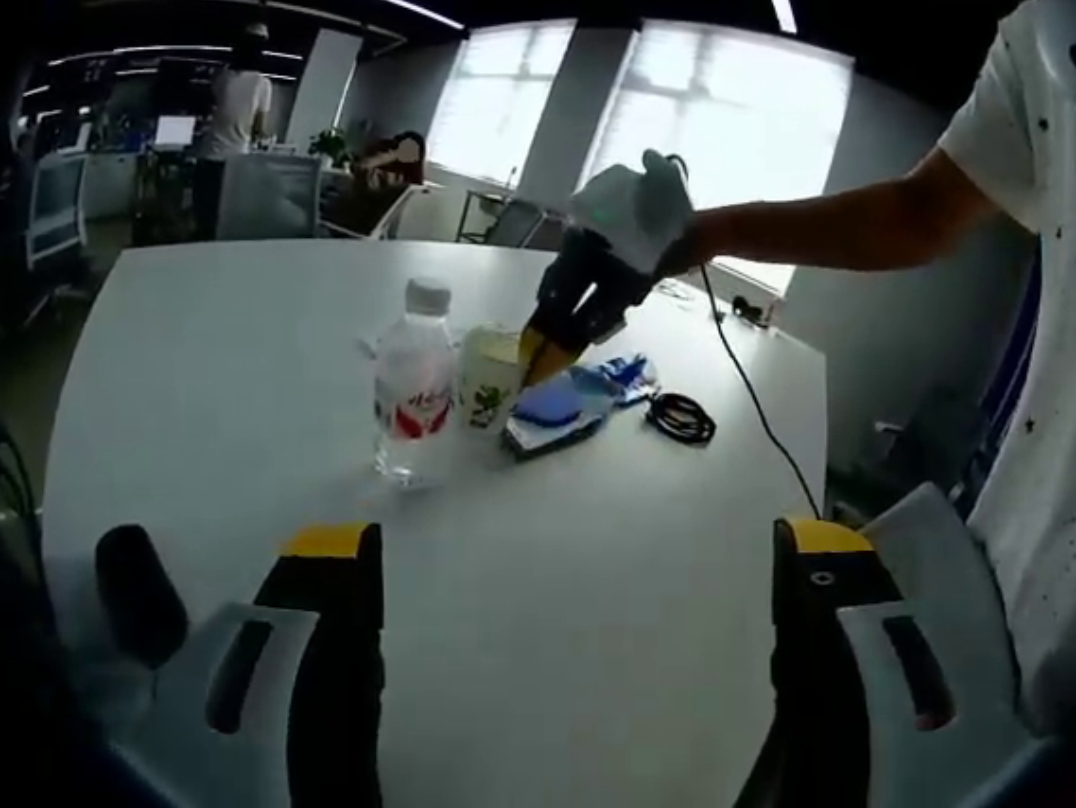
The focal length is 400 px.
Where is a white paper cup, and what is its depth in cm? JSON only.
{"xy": [490, 375], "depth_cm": 31.1}
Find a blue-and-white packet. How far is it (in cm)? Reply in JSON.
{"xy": [572, 400], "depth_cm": 51.5}
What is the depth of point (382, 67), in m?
4.441
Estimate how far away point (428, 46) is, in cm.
383.2
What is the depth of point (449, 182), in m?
3.773
